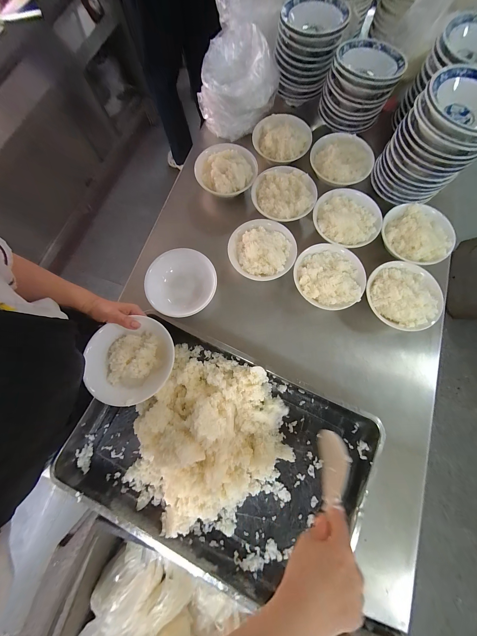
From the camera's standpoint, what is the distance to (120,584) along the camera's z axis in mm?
508

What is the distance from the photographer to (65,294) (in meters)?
0.40

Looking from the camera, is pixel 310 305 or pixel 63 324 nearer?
pixel 63 324

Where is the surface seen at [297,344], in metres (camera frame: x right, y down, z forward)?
(0.150, 0.068, 0.535)

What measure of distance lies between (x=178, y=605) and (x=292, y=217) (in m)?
1.05

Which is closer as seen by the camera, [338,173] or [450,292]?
[338,173]

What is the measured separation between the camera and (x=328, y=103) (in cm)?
61.9

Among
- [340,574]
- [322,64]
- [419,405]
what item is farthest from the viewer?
[322,64]

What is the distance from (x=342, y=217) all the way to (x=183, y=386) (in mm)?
561

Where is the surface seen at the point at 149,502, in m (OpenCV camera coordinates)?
(-0.185, 0.382, 0.434)

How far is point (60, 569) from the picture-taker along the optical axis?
0.43 metres

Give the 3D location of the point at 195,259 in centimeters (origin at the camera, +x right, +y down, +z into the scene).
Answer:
(-10.6, -14.4, 51.7)

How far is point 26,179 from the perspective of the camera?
1320 mm

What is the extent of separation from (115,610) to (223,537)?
0.35 meters

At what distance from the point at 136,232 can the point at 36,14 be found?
3.144 feet

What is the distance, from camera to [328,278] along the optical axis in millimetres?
487

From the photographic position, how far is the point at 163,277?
0.51 m

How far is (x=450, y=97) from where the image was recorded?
1.455ft

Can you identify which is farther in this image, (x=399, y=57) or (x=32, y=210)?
(x=32, y=210)

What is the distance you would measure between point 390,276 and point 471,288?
176.6 centimetres

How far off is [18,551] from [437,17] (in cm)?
282.2

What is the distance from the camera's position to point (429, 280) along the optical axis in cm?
50.5

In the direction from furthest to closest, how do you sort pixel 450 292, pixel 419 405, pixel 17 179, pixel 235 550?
pixel 450 292 > pixel 17 179 > pixel 419 405 > pixel 235 550
